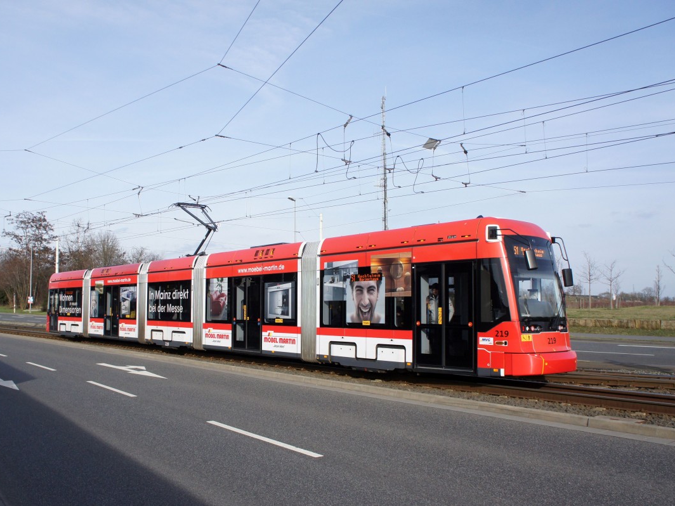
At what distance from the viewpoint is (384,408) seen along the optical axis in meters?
9.75

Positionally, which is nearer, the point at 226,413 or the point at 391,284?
the point at 226,413

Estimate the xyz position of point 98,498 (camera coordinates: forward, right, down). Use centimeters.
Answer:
(553, -226, 233)

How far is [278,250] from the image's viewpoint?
1676 cm

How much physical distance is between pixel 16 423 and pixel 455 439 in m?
6.65

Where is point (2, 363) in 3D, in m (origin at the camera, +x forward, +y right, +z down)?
(17.48, -9.98, 3.28)

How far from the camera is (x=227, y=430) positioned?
8.25m

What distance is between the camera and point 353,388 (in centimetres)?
1164

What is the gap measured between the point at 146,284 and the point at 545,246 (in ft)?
52.4

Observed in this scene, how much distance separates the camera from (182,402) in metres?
10.5

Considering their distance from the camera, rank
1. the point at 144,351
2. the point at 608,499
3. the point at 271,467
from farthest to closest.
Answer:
the point at 144,351, the point at 271,467, the point at 608,499

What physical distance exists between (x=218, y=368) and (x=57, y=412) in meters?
5.84

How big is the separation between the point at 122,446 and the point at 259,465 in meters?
2.11

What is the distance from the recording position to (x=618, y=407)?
31.3 feet

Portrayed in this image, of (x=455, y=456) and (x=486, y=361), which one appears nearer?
(x=455, y=456)

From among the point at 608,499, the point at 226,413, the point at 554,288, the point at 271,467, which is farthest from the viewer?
the point at 554,288

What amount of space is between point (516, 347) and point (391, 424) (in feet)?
11.2

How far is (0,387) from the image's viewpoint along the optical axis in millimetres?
12657

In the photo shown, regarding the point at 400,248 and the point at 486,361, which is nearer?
the point at 486,361

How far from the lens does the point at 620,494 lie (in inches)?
209

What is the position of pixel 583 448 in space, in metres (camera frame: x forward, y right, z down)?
(6.89, 2.97, 2.36)

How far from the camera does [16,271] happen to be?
73.4 metres

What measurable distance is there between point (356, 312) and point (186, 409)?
5.16 meters
